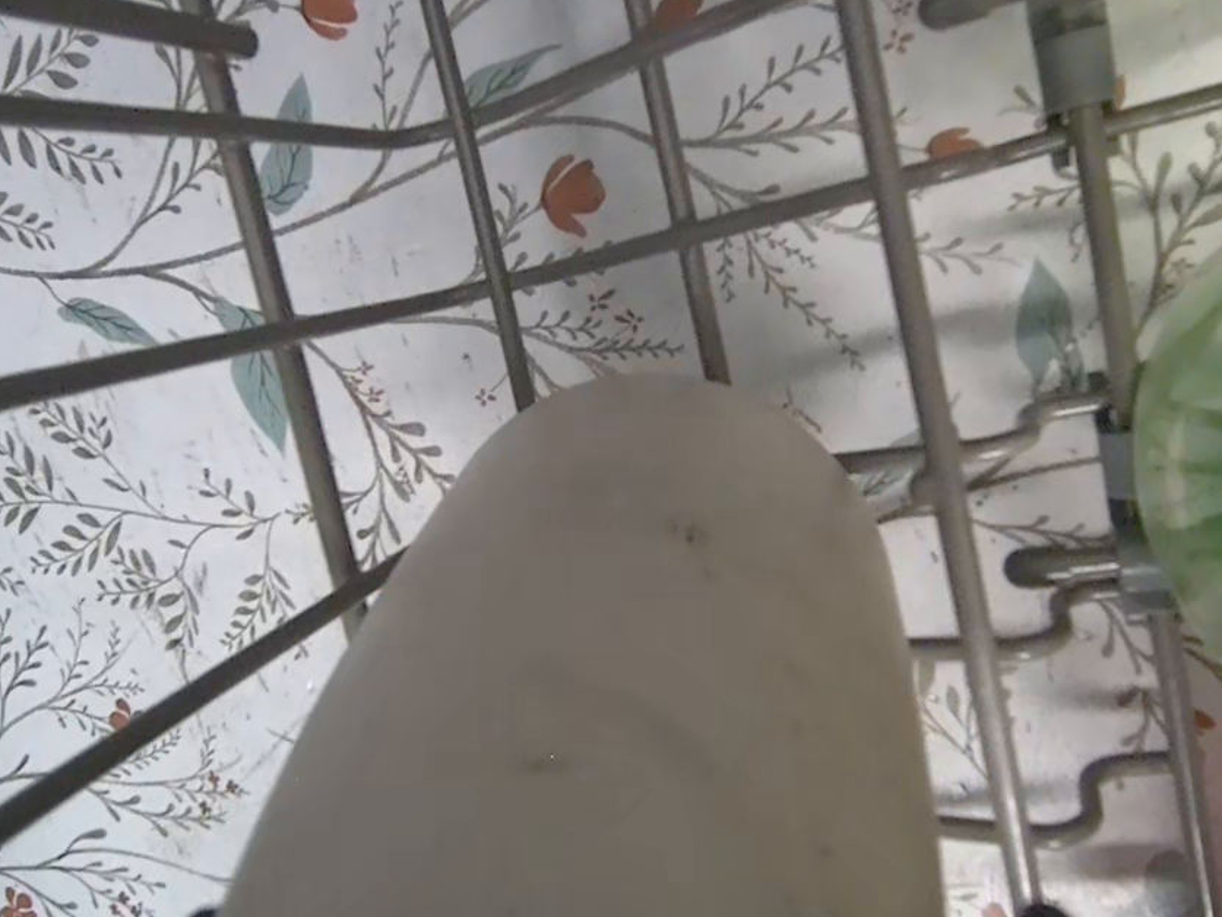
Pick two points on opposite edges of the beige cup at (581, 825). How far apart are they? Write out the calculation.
Actual span: about 6.0 cm
Edge pixels: (257, 825), (936, 825)
Span in the image = 936 - 257 = 679 px
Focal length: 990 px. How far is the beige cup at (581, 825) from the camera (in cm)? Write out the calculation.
Depth = focal length * actual span / span in the image = 990 * 6.0 / 679 = 8.7 cm
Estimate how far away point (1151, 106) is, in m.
0.176
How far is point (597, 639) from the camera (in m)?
0.088
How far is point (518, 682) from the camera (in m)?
0.084
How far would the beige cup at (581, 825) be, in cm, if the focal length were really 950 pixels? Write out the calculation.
Depth = focal length * actual span / span in the image = 950 * 6.0 / 679 = 8.4 cm
